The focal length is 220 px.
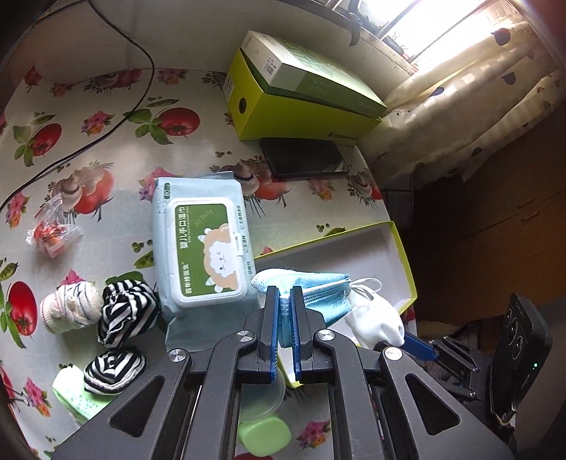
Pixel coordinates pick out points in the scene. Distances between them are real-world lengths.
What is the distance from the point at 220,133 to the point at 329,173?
0.647 feet

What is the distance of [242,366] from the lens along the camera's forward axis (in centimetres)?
6.8

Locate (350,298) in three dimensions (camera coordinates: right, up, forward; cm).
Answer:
(6.5, -5.7, 19.2)

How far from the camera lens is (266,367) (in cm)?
6.8

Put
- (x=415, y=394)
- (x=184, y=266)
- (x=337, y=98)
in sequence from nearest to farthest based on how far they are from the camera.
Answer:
1. (x=415, y=394)
2. (x=184, y=266)
3. (x=337, y=98)

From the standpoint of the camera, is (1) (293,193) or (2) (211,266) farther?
(1) (293,193)

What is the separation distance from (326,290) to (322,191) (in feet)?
0.76

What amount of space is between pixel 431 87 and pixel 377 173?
283 millimetres

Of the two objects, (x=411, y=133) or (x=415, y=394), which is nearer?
(x=415, y=394)

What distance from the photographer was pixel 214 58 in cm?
29.4

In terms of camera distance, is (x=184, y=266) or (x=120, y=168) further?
(x=120, y=168)

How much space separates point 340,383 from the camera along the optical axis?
2.12 inches

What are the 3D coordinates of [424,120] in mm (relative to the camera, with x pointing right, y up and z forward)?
(305, 249, 341)

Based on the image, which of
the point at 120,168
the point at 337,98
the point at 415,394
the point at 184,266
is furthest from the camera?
the point at 337,98

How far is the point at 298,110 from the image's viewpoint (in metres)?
0.28

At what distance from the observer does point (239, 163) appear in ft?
0.97

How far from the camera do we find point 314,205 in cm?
33.2

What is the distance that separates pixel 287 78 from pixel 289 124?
97mm

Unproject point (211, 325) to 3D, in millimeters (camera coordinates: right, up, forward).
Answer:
(-63, -78, 177)

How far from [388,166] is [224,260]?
1.635 ft

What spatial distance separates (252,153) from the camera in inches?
12.31

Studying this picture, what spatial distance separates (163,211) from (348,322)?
0.657ft

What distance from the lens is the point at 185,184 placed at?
192 millimetres
